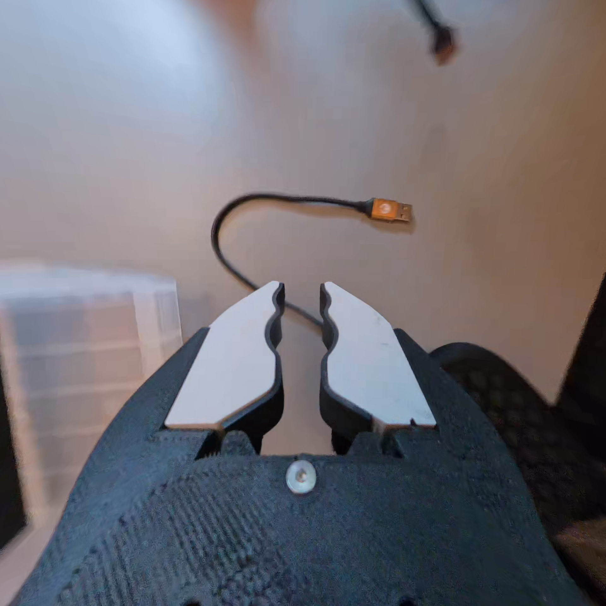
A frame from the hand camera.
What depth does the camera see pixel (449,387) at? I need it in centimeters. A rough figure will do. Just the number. 7
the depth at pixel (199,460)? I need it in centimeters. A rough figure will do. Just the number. 5
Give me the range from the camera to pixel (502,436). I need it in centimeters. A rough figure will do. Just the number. 20
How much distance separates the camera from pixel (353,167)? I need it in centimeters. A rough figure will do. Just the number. 20
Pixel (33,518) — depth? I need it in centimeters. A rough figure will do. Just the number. 22
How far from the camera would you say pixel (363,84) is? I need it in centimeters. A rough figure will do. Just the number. 19
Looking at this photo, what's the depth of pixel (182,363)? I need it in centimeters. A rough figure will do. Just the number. 8
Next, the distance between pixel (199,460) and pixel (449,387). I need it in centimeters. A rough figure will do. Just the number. 7
